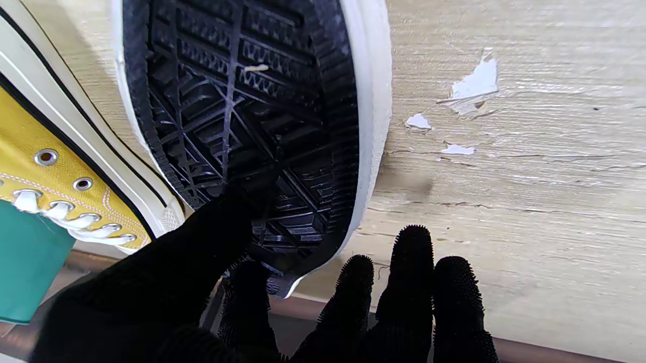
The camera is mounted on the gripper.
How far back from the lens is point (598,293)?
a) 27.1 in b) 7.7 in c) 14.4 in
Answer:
b) 7.7 in
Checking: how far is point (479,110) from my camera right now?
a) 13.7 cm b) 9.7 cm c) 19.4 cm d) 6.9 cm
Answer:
b) 9.7 cm
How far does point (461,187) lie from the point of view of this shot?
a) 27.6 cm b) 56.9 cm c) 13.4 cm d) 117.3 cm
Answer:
c) 13.4 cm
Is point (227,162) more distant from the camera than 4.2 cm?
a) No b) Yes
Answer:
b) Yes
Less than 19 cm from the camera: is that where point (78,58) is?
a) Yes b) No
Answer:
a) Yes
